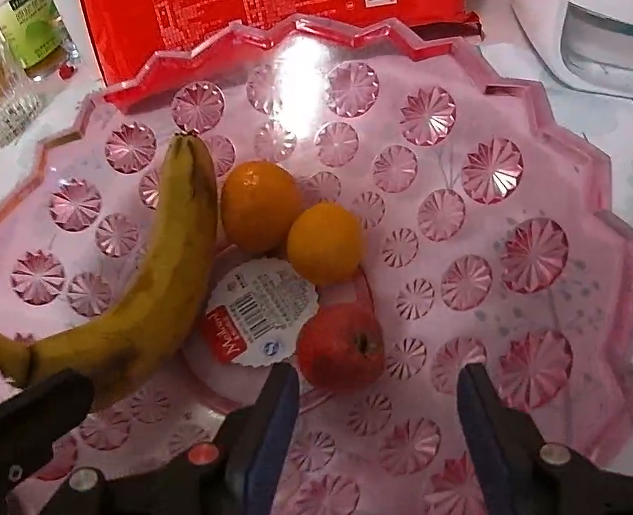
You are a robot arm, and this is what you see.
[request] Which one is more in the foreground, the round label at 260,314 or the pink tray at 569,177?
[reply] The closer one is the pink tray.
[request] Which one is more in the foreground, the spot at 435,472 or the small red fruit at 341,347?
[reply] The closer one is the spot at 435,472.
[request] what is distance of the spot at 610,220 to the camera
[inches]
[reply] 4.4 inches.
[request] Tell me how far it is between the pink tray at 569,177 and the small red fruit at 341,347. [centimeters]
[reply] Just about 10.3 centimeters.
